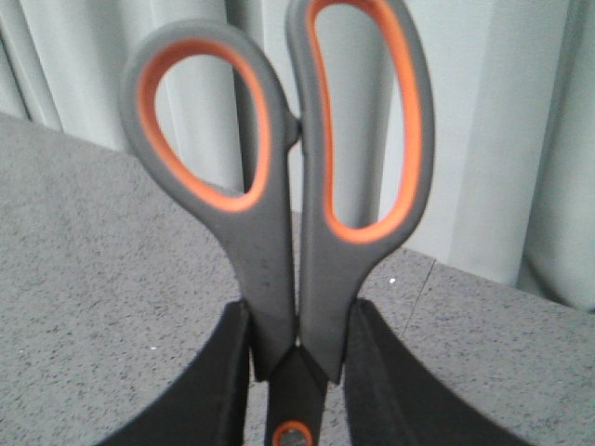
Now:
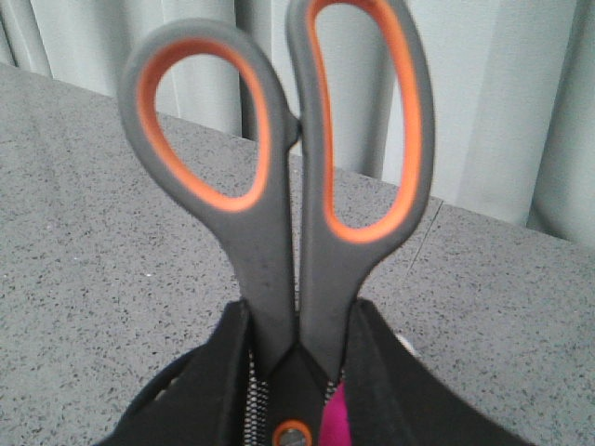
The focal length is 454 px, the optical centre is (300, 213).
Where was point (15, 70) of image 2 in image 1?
[28, 125]
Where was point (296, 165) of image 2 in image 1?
[294, 224]
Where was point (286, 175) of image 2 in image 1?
moved
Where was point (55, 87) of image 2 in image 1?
[66, 143]
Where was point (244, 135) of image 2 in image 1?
[245, 189]
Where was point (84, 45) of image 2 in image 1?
[93, 104]
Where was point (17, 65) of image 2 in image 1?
[30, 120]
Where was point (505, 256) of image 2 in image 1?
[493, 322]
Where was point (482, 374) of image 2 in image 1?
out of view
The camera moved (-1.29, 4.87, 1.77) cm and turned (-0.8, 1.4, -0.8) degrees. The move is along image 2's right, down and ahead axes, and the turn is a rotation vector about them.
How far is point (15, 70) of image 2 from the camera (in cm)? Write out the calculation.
Match in image 1: (28, 125)
Lens distortion: small
With the camera's turn undone = (28, 125) rotated by (0.8, -1.4, 0.8) degrees = (13, 113)
Disparity in y = 113 − 70 = 43 px
Pixels from centre = 113 − 213 = -100 px
Depth = (focal length × move down − pixels from centre × move ahead) ÷ disparity = (454 × 4.87 − (-100) × 1.77) ÷ 43 = (2210.98 − (-177)) ÷ 43 = 2387.98 ÷ 43 = 55.5 cm
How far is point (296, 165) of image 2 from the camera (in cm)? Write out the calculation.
Match in image 1: (294, 224)
Lens distortion: small
With the camera's turn undone = (294, 224) rotated by (0.8, -1.4, 0.8) degrees = (283, 218)
Disparity in y = 218 − 165 = 53 px
Pixels from centre = 218 − 213 = 5 px
Depth = (focal length × move down − pixels from centre × move ahead) ÷ disparity = (454 × 4.87 − 5 × 1.77) ÷ 53 = (2210.98 − 8.85) ÷ 53 = 2202.13 ÷ 53 = 41.5 cm
